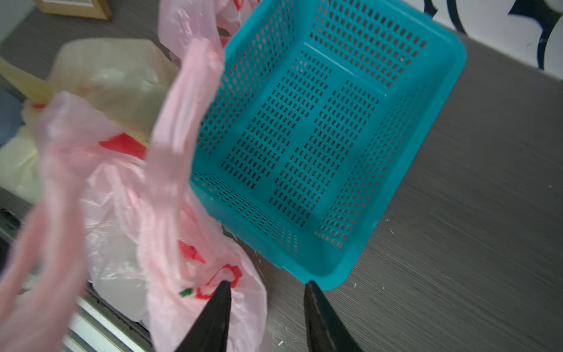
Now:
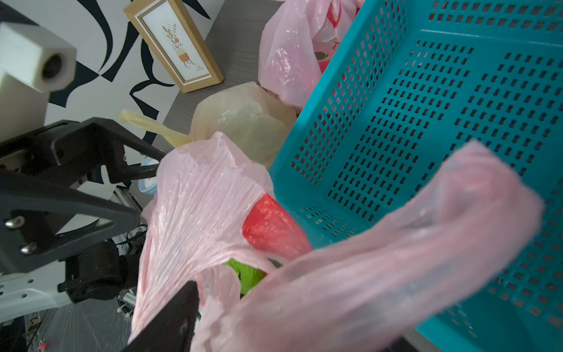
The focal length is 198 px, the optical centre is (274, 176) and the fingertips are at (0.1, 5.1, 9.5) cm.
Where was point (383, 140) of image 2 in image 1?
[268, 124]
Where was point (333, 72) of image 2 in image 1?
[231, 51]
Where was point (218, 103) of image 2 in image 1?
[98, 55]
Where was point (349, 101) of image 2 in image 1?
[244, 84]
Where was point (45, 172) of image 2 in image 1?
out of view
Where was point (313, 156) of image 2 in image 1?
[208, 126]
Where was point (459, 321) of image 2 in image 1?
[290, 249]
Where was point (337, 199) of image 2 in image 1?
[229, 169]
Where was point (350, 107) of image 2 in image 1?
[245, 89]
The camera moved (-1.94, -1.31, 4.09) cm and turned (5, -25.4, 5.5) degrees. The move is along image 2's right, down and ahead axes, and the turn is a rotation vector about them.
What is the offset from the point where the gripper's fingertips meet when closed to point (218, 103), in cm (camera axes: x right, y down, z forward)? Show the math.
Same point in image 1: (98, 55)
Lens distortion: small
With the camera's turn undone = (98, 55) rotated by (-5, 25.4, -5.5) degrees = (213, 110)
Parallax in y = 110 - 103 = 7 px, too small to triangulate
Estimated depth ≈ 27.8 cm
Right of the camera ≈ -7.9 cm
Down from the camera ≈ -9.6 cm
Offset = (right, down, depth) - fingertips = (-7.9, -9.6, 27.8) - (0.1, 5.1, 9.5) = (-8.0, -14.7, 18.3) cm
Between the fingers? no
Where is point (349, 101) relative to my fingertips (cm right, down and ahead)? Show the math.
Same point in image 1: (244, 84)
Lens distortion: small
With the camera's turn undone = (244, 84) rotated by (-5, 25.4, -5.5) degrees = (325, 102)
Parallax in x = 325 - 349 = -24 px
Pixels from centre = 325 - 274 = 51 px
Depth = (focal length · move right - pixels from centre · move ahead) / parallax = (198 · (-1.94) - 51 · 4.09) / (-24) = (-384.12 - 208.59) / (-24) = -592.71 / (-24) = 24.7 cm
Right of the camera ≈ 9.4 cm
Down from the camera ≈ -8.9 cm
Offset = (right, down, depth) - fingertips = (9.4, -8.9, 24.7) - (0.1, 5.1, 9.5) = (9.3, -14.0, 15.2) cm
Between the fingers? no
